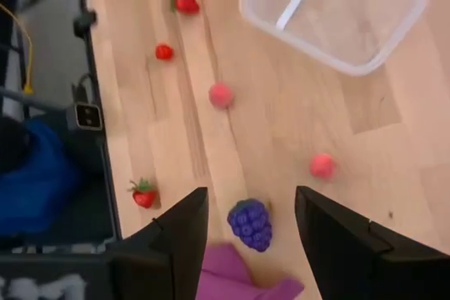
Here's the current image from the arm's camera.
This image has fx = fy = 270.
Direction to move the gripper sideways, away from the small red fruit at <163, 50>: right.
The sideways direction that takes the gripper toward the red toy strawberry at <145, 192> is left.
Gripper direction (vertical, image) to get closer to the small red fruit at <163, 50>: up.
